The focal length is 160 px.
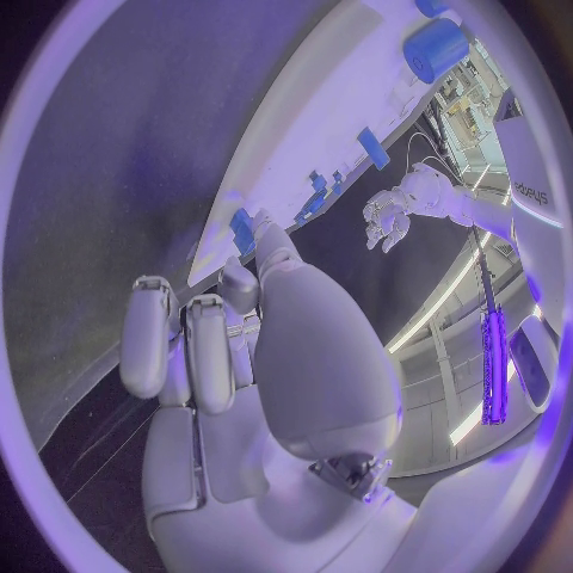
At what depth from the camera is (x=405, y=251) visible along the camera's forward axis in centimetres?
104.1

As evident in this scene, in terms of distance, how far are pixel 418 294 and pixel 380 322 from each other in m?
0.405

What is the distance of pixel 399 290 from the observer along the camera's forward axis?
1.127 metres

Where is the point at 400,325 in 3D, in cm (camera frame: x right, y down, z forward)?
(107.0, 28.3, 119.3)

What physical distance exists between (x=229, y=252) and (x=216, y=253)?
30 mm

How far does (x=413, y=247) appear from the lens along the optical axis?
1016 millimetres

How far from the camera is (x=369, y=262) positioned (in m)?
1.127

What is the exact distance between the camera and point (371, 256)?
43.69 inches

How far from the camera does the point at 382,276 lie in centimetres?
113.3

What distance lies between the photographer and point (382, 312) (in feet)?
3.960

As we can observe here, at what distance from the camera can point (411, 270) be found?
106.3cm

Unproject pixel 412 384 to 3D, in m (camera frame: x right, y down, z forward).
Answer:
(2.281, 1.381, 2.037)

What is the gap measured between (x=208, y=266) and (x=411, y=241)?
141.8 centimetres

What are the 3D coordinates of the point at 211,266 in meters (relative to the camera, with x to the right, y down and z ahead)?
(-0.083, -0.018, 0.182)

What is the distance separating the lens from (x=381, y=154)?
11.9 cm
